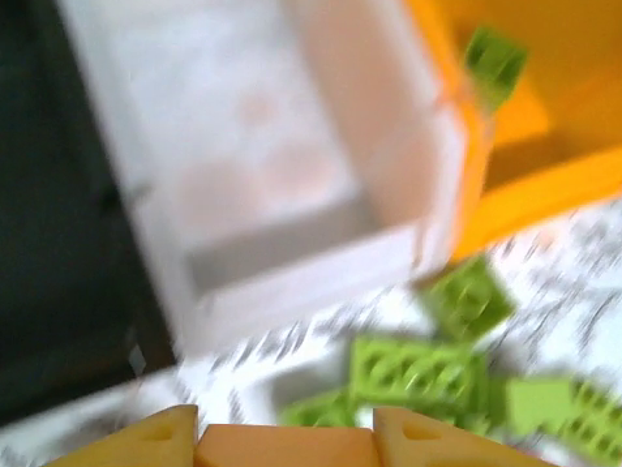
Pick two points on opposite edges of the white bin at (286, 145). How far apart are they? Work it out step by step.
Physical span ≈ 12.1 cm
Edge pixels: (107, 149), (422, 41)
Span in the image = √((422 - 107)² + (149 - 41)²) = 333 px
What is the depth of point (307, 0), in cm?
26.2
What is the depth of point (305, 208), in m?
0.249
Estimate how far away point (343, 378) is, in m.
0.237
